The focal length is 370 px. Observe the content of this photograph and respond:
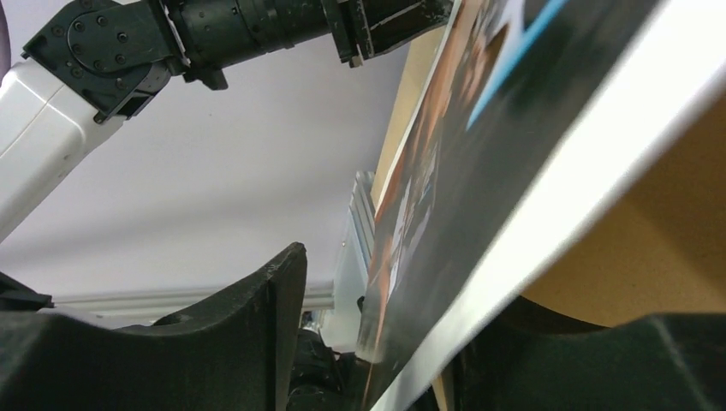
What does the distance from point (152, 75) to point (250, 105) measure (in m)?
0.216

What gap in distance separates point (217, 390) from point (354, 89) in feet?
1.513

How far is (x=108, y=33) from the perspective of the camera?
0.235m

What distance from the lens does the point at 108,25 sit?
234 mm

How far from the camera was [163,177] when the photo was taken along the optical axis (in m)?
0.516

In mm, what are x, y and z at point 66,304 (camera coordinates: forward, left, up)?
(644, 532, -162)

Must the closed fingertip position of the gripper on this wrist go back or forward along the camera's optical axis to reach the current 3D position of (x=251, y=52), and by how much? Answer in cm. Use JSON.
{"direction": "forward", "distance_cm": 12.6}

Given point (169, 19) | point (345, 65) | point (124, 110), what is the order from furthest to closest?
1. point (345, 65)
2. point (124, 110)
3. point (169, 19)

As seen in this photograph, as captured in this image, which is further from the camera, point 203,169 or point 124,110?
point 203,169

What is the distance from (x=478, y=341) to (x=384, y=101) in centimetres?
46.0

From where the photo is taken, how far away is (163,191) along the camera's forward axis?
0.531 m

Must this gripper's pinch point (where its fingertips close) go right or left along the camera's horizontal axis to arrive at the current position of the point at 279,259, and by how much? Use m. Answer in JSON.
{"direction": "left", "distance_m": 0.028}

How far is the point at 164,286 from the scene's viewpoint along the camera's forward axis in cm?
67.4

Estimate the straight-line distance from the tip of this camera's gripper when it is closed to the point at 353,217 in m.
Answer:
0.455

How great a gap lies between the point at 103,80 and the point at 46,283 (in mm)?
553

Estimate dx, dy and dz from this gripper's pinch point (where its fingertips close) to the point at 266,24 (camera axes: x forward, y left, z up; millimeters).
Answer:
(109, 71, 146)

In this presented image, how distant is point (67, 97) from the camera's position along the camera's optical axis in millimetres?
242

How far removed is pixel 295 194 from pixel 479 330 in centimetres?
53.5

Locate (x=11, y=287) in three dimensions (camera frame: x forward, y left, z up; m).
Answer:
(0.315, 0.307, -0.064)

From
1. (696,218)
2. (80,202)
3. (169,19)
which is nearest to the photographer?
(696,218)

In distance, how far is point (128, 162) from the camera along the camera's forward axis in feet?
1.601

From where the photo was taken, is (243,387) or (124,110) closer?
(243,387)

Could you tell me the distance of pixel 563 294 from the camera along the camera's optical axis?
0.194 m

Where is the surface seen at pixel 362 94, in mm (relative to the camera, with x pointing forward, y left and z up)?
(492, 10, 155)

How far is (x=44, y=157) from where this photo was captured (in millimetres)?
250

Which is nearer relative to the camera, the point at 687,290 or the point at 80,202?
the point at 687,290
